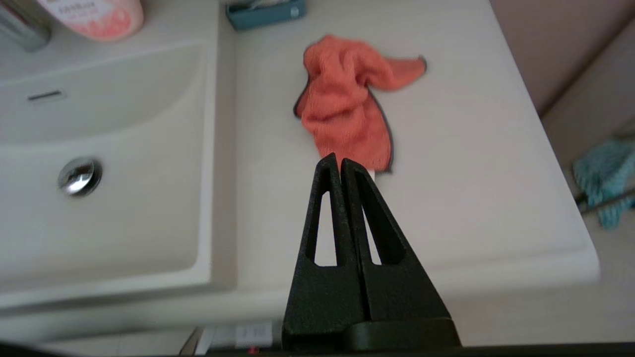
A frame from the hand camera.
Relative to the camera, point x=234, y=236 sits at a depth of thirty-seven centimetres.
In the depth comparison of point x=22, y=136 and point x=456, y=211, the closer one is point x=456, y=211.
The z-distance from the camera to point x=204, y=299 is thirty-seven centimetres.
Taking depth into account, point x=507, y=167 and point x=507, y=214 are five centimetres apart.
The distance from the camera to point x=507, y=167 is thirty-four centimetres.
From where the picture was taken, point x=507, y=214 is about thirty-three centimetres away.
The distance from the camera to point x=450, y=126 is thirty-seven centimetres.
